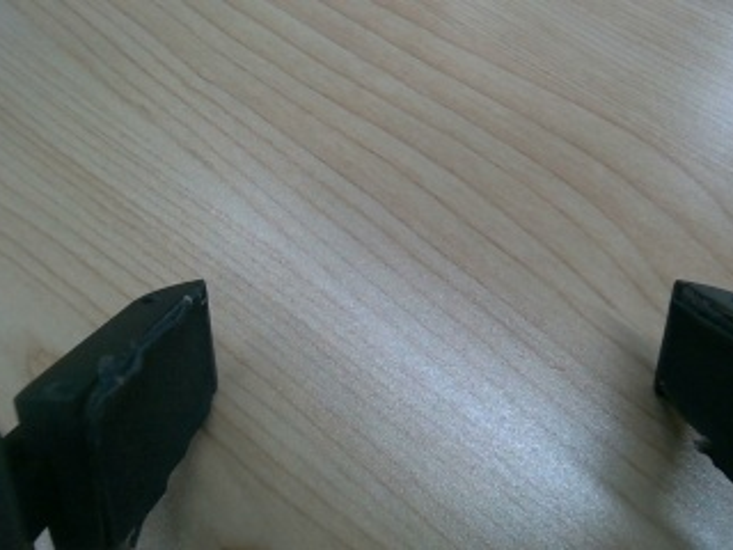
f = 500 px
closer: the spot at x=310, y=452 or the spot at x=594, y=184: the spot at x=310, y=452
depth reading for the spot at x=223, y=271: 114 millimeters
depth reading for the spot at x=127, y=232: 120 millimeters
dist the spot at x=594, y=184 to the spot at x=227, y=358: 95 millimeters
